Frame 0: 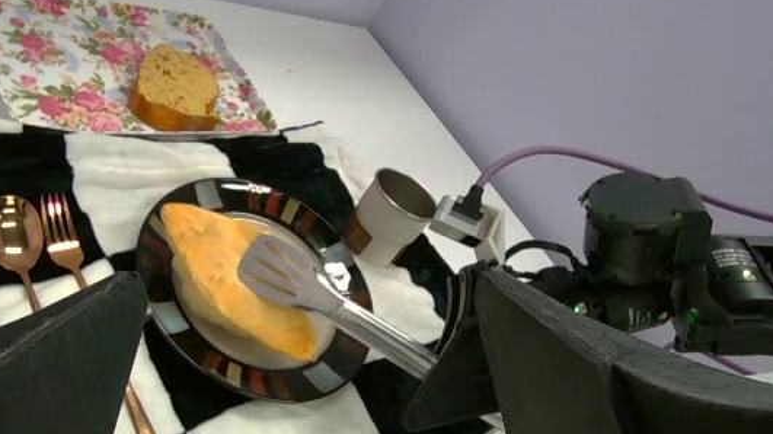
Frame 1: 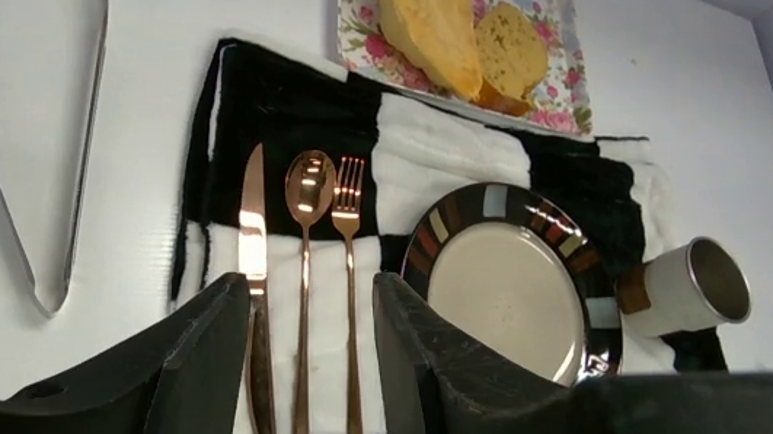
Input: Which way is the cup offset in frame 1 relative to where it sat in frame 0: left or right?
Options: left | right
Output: right
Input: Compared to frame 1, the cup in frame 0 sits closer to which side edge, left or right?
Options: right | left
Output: left
